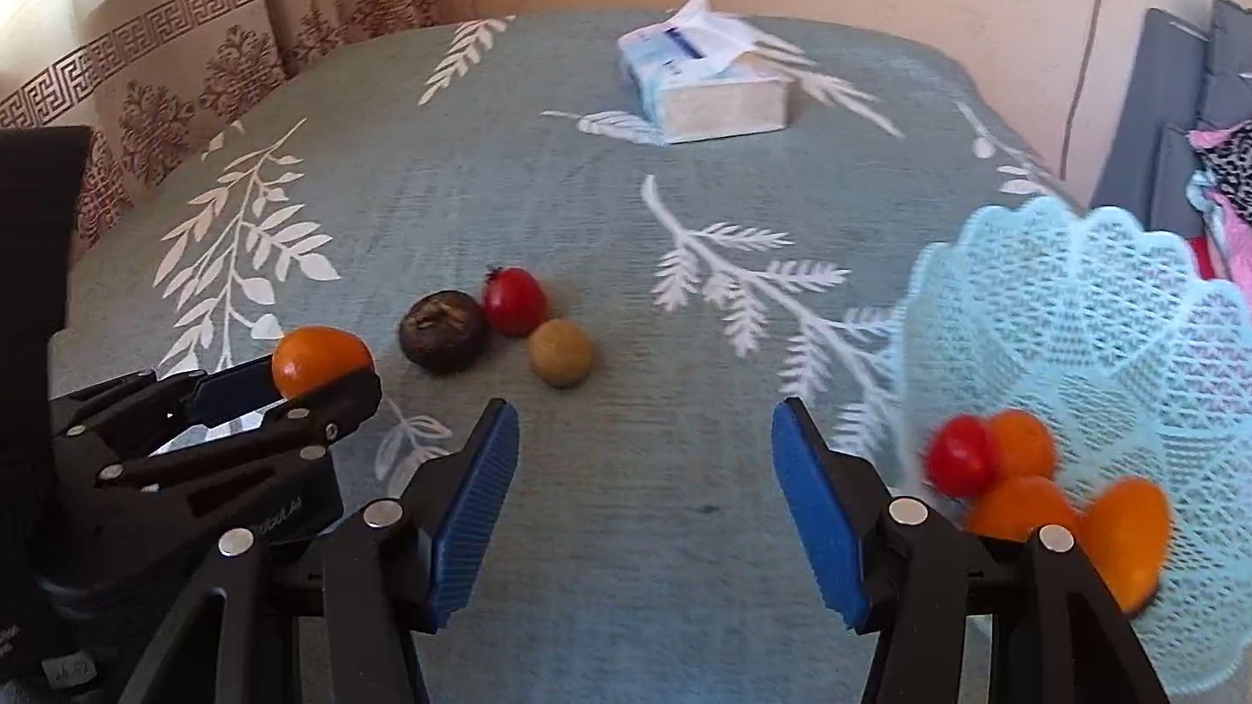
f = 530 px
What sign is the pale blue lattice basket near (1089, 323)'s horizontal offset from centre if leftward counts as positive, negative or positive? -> negative
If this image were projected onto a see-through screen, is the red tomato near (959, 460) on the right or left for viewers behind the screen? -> left
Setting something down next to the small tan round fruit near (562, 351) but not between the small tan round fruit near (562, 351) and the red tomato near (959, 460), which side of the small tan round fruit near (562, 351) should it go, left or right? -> left
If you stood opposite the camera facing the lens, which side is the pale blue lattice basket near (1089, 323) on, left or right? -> left
